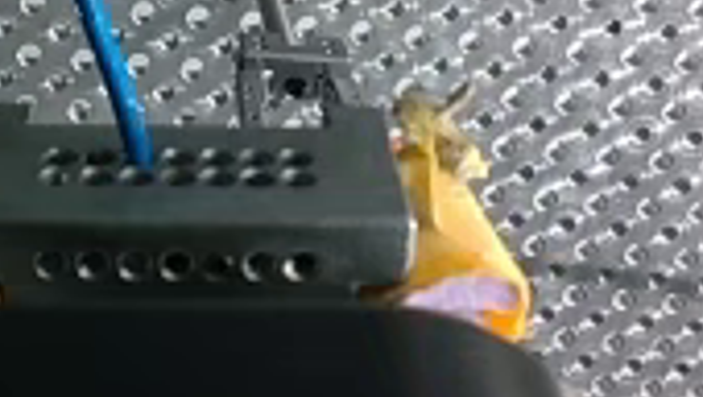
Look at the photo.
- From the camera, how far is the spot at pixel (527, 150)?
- Roughly 48.7 cm
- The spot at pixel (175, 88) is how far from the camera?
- Roughly 45.5 cm
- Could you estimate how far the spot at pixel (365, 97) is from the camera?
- Roughly 46.9 cm
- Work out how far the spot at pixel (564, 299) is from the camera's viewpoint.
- Roughly 51.7 cm
